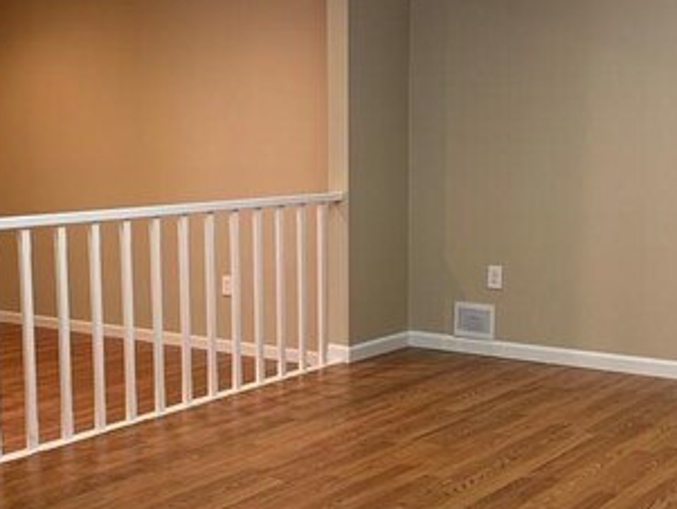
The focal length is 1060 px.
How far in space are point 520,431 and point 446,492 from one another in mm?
794

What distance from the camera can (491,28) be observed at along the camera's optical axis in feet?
17.6

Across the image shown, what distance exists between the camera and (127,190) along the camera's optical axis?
21.0ft

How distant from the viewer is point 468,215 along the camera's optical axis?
18.1 feet

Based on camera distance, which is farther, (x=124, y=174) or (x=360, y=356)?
(x=124, y=174)

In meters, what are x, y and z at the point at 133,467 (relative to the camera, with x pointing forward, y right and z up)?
(3.65, -0.72, -0.75)

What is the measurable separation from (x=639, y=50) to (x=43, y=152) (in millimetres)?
3732

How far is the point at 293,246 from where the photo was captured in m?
5.63

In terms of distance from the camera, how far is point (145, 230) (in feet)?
20.9

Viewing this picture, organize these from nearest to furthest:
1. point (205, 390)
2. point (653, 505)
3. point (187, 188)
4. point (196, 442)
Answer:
point (653, 505), point (196, 442), point (205, 390), point (187, 188)

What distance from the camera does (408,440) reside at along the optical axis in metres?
3.98

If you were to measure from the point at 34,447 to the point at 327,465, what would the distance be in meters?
1.09

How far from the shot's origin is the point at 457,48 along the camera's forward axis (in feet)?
17.9

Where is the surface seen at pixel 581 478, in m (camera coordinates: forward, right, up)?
(3.54, 0.80, -0.74)

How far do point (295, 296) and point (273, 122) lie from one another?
953mm

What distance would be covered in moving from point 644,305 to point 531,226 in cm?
66

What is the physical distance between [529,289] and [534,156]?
0.66 meters

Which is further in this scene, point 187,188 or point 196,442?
point 187,188

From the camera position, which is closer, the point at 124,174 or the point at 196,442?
the point at 196,442

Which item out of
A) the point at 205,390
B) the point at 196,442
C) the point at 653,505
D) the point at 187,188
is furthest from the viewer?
the point at 187,188

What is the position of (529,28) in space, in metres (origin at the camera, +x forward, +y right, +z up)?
(5.26, 0.92, 1.10)

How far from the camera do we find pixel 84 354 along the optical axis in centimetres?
594

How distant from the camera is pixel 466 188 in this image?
5513 mm
